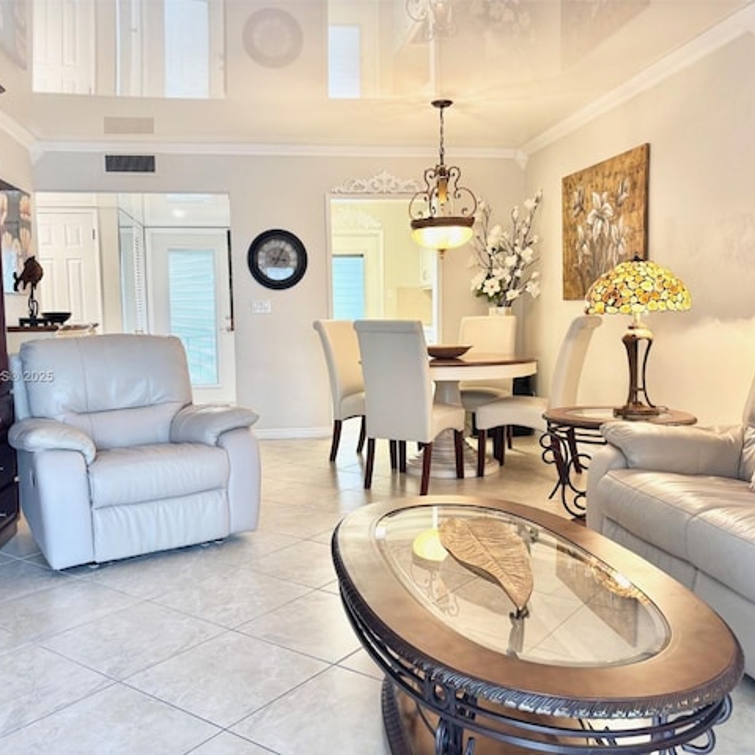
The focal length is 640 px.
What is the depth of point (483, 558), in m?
1.768
